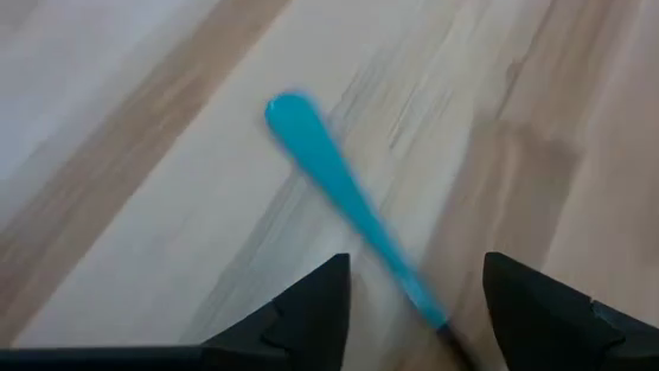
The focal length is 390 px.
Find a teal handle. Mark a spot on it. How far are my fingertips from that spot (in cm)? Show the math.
Where the fingertips would meet: at (418, 271), depth ≈ 11.0 cm
Teal handle: at (296, 122), depth ≈ 13.7 cm
Ahead = object depth - fingertip depth = 13.7 - 11.0 = 2.7 cm
Right of the fingertips ≈ -4.1 cm
Down from the fingertips ≈ -4.8 cm
Total distance = sqrt(ahead^2 + right^2 + down^2) = sqrt(2.7^2 + (-4.1)^2 + (-4.8)^2) = 6.9 cm
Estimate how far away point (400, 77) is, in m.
0.146
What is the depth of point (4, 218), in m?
0.128
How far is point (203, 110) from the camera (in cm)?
14.2
